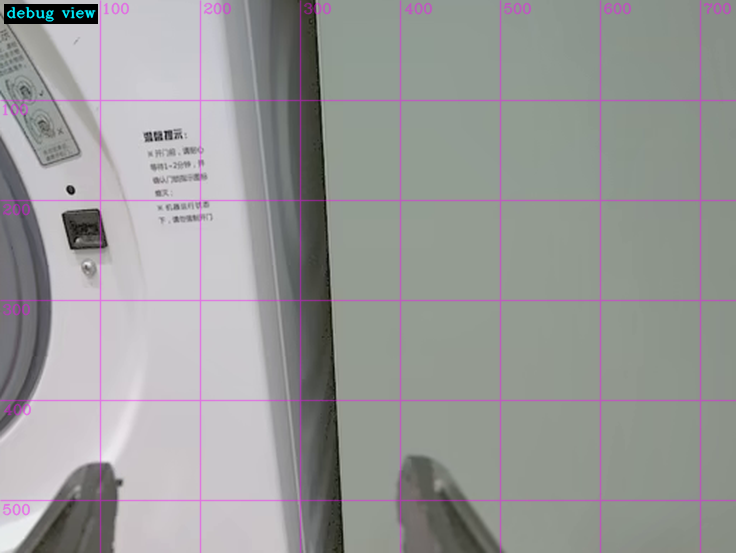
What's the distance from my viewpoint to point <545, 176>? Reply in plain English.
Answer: Depth: 361 millimetres.
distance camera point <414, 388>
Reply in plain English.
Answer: Somewhere near 409 millimetres.
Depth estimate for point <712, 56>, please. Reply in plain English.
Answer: The camera is 341 millimetres from point <712, 56>.
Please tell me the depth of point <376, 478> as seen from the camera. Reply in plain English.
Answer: About 435 millimetres from the camera.
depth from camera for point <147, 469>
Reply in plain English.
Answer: 429 millimetres.
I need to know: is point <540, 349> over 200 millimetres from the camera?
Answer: Yes
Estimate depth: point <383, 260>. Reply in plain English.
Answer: The camera is 377 millimetres from point <383, 260>.
